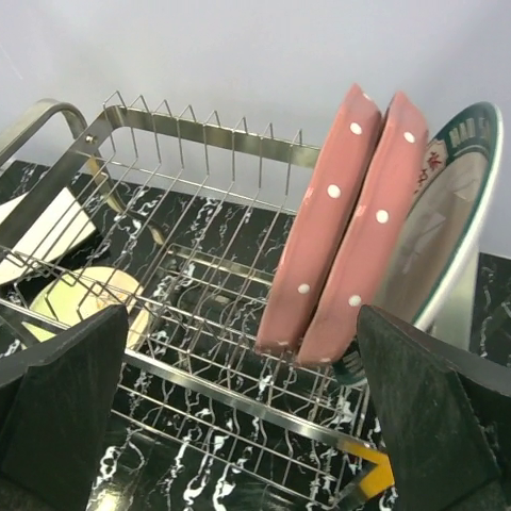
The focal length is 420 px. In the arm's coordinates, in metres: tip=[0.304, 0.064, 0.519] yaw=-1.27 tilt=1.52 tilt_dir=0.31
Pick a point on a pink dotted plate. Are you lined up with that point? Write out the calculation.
Pink dotted plate: pixel (328, 204)
Spot straight below the gripper: (261, 505)
Offset right in the picture ≈ 0.042 m
Offset up in the picture ≈ 0.075 m
Picture right, in the arm's axes = (cos(yaw), sin(yaw)) = (cos(-1.27), sin(-1.27)) = (0.296, -0.955)
Picture up, in the arm's axes = (-sin(yaw), cos(yaw)) = (0.955, 0.296)
Move = offset right * picture right + offset up * picture up = 0.042 * (0.296, -0.955) + 0.075 * (0.955, 0.296) = (0.084, -0.018) m
Goal = tip + move = (0.304, 0.064) + (0.084, -0.018) = (0.388, 0.046) m
Distance to move = sqrt(0.084^2 + (-0.018)^2) = 0.086 m
Lined up (within 0.02 m)? 0.086 >= 0.02, so no
